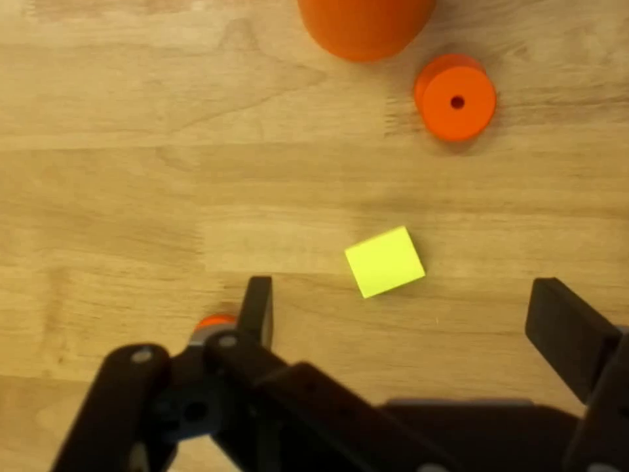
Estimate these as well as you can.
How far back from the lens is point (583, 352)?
13.0 cm
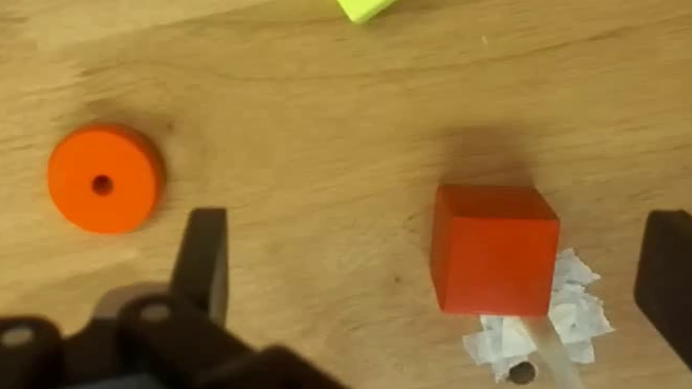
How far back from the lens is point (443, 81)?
24.5 cm
